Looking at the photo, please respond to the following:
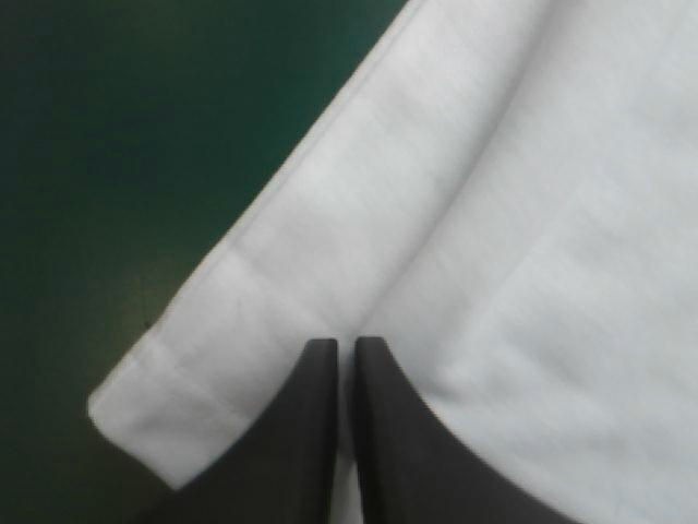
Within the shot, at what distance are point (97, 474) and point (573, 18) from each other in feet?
0.496

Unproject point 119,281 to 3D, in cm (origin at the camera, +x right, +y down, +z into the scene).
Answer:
(-5.3, 1.1, 12.8)

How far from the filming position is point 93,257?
0.423 ft

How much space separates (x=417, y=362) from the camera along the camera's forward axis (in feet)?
0.394

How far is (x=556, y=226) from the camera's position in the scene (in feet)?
0.405

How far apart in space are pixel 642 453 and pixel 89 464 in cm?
12.5

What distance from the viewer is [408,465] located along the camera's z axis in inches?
2.79

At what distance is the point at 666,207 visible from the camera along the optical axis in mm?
122

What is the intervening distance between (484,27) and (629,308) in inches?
2.82

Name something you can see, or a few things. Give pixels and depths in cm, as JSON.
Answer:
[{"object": "white hem", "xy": [251, 328], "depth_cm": 12.3}]

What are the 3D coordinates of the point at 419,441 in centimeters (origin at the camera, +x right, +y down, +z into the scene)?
(1.1, 2.9, 7.7)

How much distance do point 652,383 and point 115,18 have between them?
149mm

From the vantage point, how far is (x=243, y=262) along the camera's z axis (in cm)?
12.6

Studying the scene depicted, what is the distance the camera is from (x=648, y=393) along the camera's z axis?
120 millimetres

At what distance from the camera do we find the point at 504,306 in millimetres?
121
